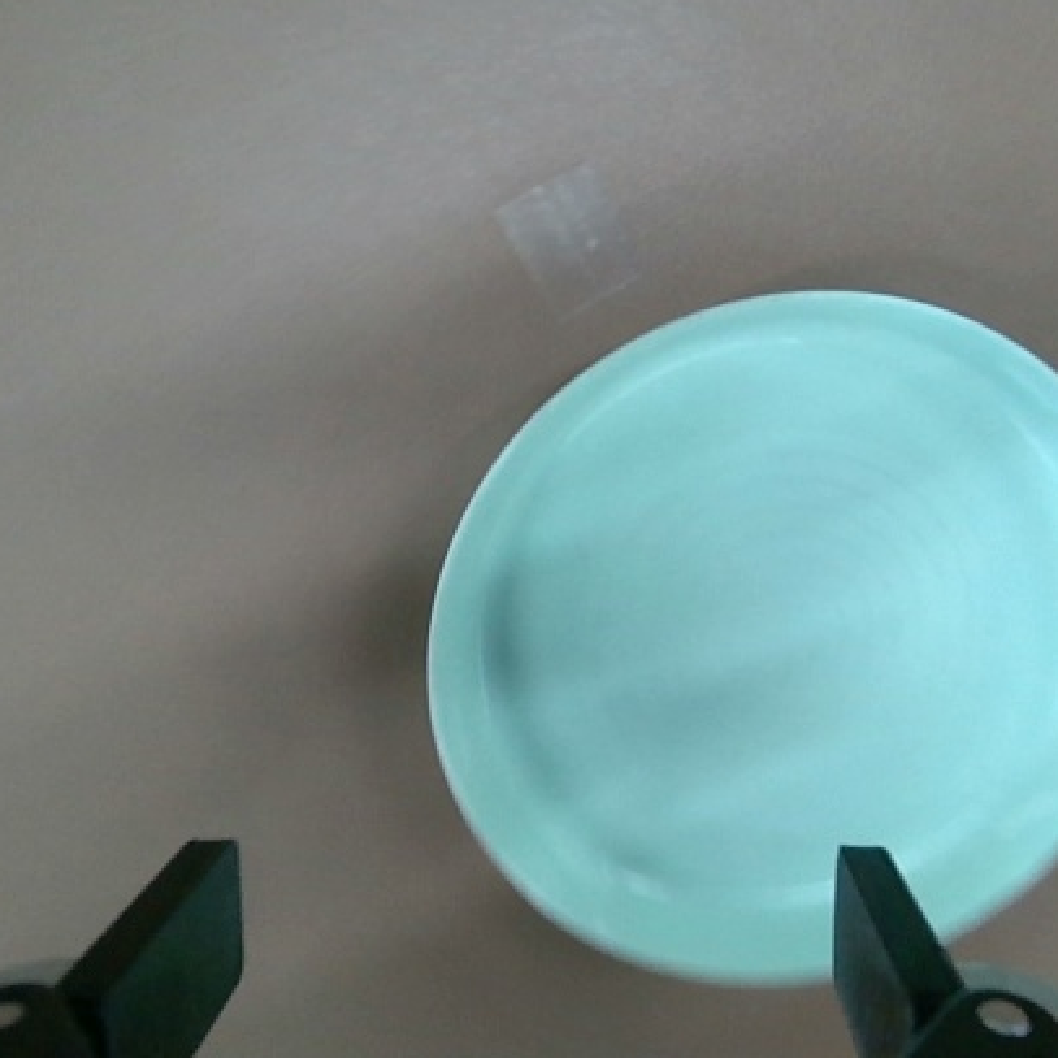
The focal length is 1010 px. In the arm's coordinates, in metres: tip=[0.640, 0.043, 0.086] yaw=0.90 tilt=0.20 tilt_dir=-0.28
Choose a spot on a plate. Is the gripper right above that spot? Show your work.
Plate: at (799, 586)
Where the gripper would land: (532, 625)
Error right in the picture ≈ 0.070 m
Error up in the picture ≈ 0.006 m
Picture right, in the arm's axes = (cos(yaw), sin(yaw)) = (cos(0.90), sin(0.90)) = (0.622, 0.783)
Picture up, in the arm's axes = (-sin(yaw), cos(yaw)) = (-0.783, 0.622)
Move = error right × picture right + error up × picture up = 0.070 × (0.622, 0.783) + 0.006 × (-0.783, 0.622) = (0.039, 0.059) m
Target = tip + move = (0.640, 0.043) + (0.039, 0.059) = (0.679, 0.102) m
Distance to move = √(0.039² + 0.059²) = 0.071 m
Lined up (within 0.02 m)? 0.071 ≥ 0.02, so no
